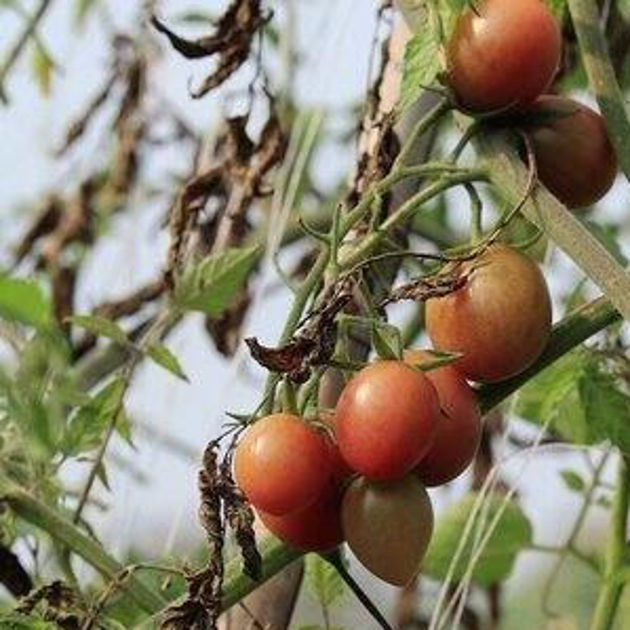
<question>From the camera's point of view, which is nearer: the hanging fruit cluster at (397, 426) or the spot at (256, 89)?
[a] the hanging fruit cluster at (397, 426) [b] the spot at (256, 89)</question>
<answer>a</answer>
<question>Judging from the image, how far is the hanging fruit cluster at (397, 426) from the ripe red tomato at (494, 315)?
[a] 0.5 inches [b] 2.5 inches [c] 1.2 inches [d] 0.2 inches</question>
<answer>b</answer>
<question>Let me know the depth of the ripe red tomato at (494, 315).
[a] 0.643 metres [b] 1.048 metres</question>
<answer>b</answer>
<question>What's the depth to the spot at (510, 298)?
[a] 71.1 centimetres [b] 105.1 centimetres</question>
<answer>b</answer>
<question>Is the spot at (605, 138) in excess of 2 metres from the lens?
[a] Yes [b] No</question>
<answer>b</answer>
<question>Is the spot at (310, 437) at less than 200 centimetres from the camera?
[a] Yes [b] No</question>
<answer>a</answer>
